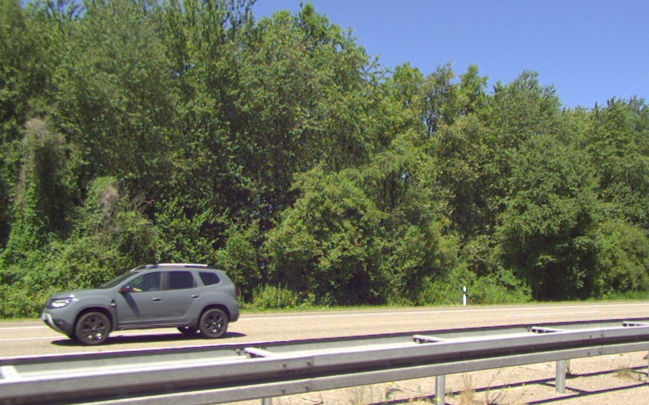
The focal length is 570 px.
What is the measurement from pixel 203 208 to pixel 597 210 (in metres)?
33.8

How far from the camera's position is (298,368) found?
4426 mm

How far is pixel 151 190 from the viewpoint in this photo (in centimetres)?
2940

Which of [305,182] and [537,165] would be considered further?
[537,165]

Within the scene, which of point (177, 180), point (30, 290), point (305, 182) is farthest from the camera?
point (305, 182)

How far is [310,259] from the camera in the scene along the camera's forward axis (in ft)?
100

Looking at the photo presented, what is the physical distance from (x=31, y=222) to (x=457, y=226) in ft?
93.6

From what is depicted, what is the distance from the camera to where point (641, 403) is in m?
6.32

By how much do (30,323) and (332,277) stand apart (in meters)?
18.1

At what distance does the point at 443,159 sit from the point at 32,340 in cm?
3332

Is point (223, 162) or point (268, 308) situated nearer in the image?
point (268, 308)

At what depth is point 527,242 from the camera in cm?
4203

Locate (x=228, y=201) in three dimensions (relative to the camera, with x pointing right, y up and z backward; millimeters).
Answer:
(-5370, 15, -31346)

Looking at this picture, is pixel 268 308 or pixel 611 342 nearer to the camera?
pixel 611 342

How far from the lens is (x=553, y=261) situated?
43.3 m

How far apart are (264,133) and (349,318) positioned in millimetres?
17919

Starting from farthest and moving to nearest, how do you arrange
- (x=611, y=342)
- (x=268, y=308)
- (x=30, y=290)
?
1. (x=30, y=290)
2. (x=268, y=308)
3. (x=611, y=342)

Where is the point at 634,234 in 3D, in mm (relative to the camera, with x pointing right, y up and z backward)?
(24560, -2534, -46958)

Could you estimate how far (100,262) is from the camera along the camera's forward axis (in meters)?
25.1

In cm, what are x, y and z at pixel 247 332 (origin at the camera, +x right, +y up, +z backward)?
(-186, -301, -1345)

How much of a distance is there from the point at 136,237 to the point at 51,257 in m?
4.17

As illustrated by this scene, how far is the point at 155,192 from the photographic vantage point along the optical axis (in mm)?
29623

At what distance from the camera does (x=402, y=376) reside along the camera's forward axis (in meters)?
4.99
